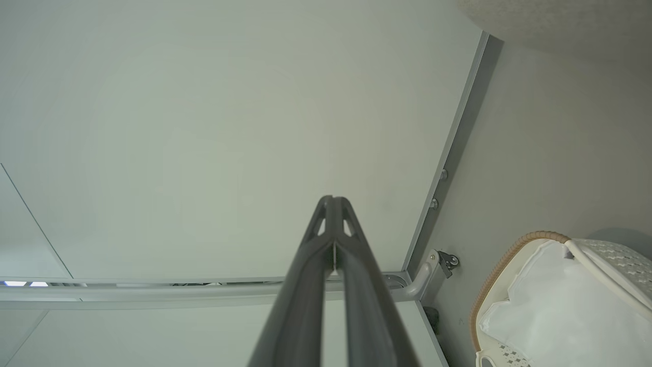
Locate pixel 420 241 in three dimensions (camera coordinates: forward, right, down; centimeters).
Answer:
(97.8, 37.2, 23.0)

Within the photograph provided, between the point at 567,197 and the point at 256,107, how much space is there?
659 mm

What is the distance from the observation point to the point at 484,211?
2.132ft

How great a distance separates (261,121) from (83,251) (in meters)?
0.685

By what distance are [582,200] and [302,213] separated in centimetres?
62.9

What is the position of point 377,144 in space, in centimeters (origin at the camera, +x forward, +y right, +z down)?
(67.7, 14.0, -10.5)

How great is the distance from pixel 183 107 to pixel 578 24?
0.652 metres

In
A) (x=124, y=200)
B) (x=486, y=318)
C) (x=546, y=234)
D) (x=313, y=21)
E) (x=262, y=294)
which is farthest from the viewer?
(x=262, y=294)

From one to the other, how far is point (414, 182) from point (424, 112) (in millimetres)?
212

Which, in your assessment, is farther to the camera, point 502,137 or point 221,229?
point 221,229

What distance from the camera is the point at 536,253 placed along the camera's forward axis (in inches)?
14.80

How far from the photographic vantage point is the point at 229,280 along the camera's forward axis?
0.873 metres

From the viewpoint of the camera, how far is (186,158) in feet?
2.060

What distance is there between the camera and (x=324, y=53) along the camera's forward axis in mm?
553

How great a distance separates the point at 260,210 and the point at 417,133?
19.63 inches

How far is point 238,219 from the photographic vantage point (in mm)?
749

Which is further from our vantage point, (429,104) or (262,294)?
(262,294)

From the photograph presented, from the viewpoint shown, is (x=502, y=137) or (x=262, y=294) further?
(x=262, y=294)

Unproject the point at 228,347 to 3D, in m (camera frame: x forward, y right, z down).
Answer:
(0.648, -0.256, 0.434)

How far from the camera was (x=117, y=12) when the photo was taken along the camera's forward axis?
0.460 m

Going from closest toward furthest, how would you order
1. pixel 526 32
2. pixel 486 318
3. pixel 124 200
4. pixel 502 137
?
pixel 526 32 → pixel 486 318 → pixel 502 137 → pixel 124 200

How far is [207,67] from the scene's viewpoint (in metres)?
0.537

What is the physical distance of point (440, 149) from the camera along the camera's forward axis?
0.704m
